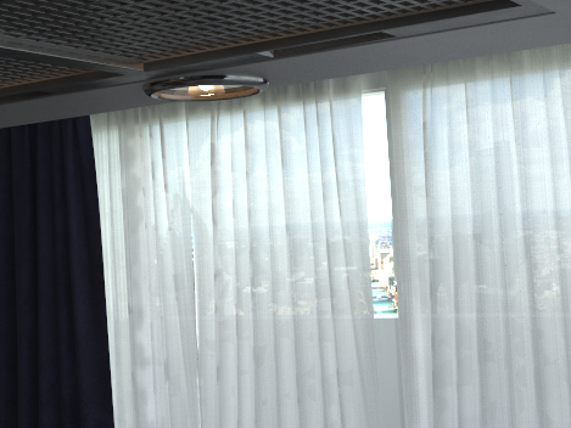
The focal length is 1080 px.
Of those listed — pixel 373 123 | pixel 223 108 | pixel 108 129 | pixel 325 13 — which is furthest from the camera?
pixel 108 129

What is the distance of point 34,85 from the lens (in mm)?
443

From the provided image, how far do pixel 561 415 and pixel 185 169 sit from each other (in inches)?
95.1

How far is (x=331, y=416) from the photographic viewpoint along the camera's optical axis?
18.2ft

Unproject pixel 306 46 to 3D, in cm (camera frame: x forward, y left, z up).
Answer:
(39, -1, 6)

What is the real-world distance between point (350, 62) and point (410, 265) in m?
4.87

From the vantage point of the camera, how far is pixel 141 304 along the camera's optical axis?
6220 millimetres

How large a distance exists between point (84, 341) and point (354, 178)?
200 cm

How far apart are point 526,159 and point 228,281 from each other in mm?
1821

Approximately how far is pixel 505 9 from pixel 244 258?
5541 millimetres

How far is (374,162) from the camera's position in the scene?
5534 millimetres

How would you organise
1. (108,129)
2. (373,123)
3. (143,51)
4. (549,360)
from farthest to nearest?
(108,129) → (373,123) → (549,360) → (143,51)

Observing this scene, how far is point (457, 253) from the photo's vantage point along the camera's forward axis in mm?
5124

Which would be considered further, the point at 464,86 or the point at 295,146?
the point at 295,146

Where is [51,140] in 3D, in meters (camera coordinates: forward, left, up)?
(6.47, 1.42, 0.45)

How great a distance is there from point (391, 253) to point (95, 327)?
75.2 inches

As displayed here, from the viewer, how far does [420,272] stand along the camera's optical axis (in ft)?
17.2

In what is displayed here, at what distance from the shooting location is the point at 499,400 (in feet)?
16.6

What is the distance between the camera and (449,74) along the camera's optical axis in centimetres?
514

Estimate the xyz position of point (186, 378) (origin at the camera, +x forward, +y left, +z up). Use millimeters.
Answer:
(6026, 552, -920)

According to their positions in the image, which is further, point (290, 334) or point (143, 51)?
point (290, 334)

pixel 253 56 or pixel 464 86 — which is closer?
pixel 253 56

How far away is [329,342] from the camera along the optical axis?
5.58 m
